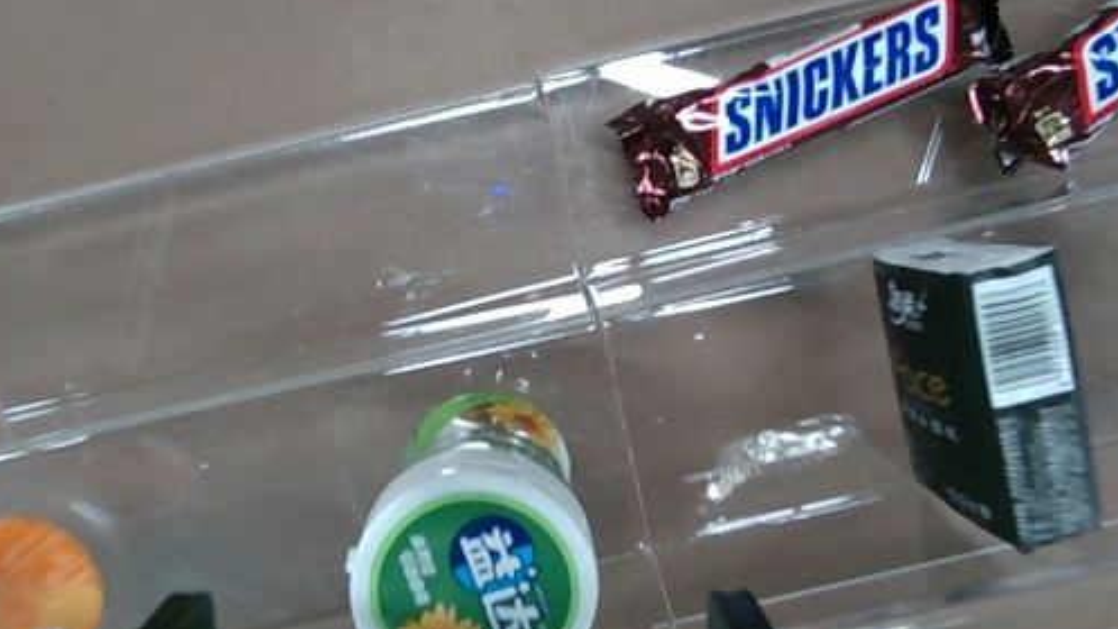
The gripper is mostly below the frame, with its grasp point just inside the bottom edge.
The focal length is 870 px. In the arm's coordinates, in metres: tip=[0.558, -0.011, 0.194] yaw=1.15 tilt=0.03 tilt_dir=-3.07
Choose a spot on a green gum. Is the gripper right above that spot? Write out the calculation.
Green gum: at (474, 580)
Going straight down, the gripper lands at: (481, 539)
Gap right in the image: about -0.002 m
Gap up in the image: about -0.008 m
Image right, in the arm's axes = (cos(yaw), sin(yaw)) = (cos(1.15), sin(1.15)) = (0.408, 0.913)
Image up, in the arm's axes = (-sin(yaw), cos(yaw)) = (-0.913, 0.408)
Move = gap right * image right + gap up * image up = -0.002 * (0.408, 0.913) + (-0.008) * (-0.913, 0.408) = (0.006, -0.005) m
New position = tip + move = (0.558, -0.011) + (0.006, -0.005) = (0.564, -0.016) m
Distance to move = sqrt(0.006^2 + (-0.005)^2) = 0.008 m
Lined up (within 0.02 m)? 0.008 < 0.02, so yes
